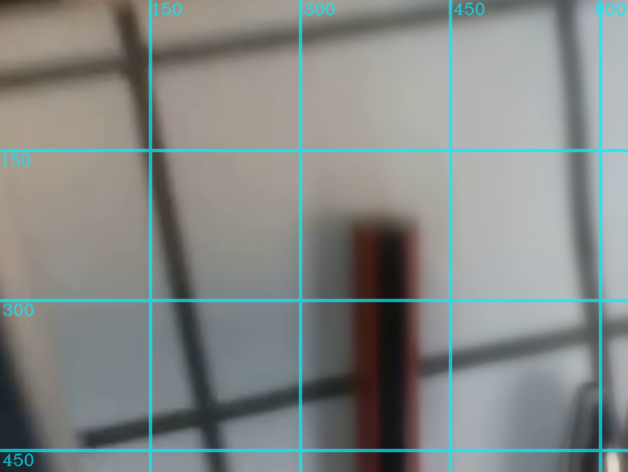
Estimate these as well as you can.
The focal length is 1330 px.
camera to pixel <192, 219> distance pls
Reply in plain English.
Its depth is about 14cm.
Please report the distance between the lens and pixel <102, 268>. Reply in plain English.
The camera is 14cm from pixel <102, 268>.
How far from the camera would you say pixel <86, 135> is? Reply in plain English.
Somewhere near 14cm.
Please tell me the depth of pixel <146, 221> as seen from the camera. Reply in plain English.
Somewhere near 14cm.
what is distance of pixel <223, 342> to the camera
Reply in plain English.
Approximately 15cm.
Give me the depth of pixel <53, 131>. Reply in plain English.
The camera is 14cm from pixel <53, 131>.
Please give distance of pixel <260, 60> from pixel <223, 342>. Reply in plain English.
I get 3cm.
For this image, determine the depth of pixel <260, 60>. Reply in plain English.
It's roughly 14cm from the lens.
